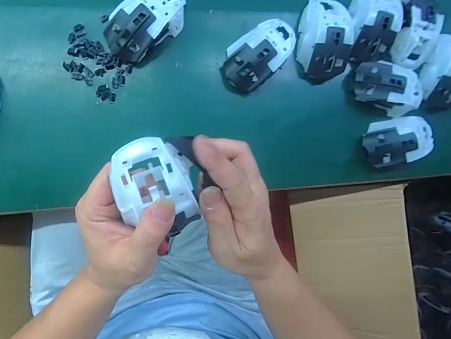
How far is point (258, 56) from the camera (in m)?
0.348
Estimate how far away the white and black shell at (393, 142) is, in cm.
39.9
